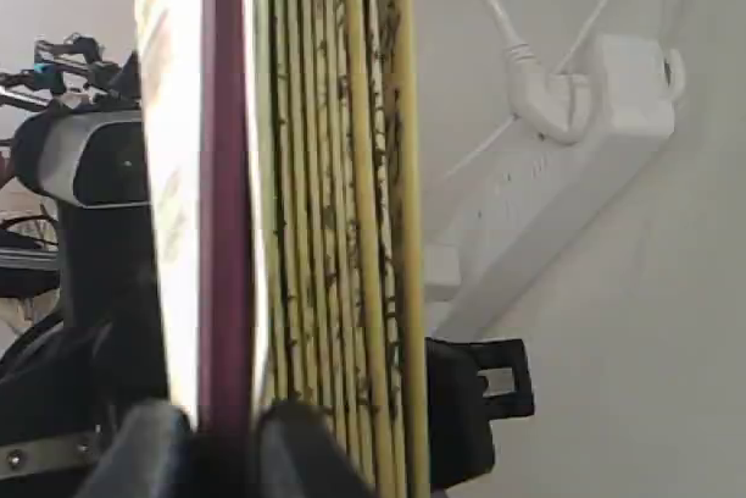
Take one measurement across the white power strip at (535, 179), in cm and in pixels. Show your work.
Real size ≈ 6.2 cm
Opposite edges: (502, 147), (584, 226)
Size in pixels = √((584 - 502)² + (226 - 147)²) = 114 px
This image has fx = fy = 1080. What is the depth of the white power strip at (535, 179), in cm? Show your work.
Depth = focal length × real size / size in pixels = 1080 × 6.2 / 114 = 58.7 cm
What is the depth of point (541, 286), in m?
0.618
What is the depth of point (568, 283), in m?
0.589
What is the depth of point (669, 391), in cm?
48.6
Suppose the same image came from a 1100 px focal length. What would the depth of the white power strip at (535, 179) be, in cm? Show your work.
Depth = focal length × real size / size in pixels = 1100 × 6.2 / 114 = 59.8 cm
